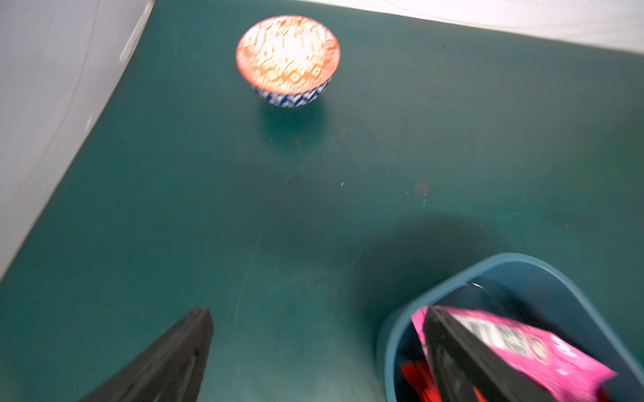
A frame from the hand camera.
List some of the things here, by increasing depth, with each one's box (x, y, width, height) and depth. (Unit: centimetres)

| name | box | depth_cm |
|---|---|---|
| pink snack package | [412, 307, 204, 95] | 14.8 |
| red package | [400, 361, 87, 41] | 17.6 |
| blue plastic bin | [376, 254, 268, 148] | 21.3 |
| orange and blue bowl | [236, 15, 104, 92] | 30.3 |

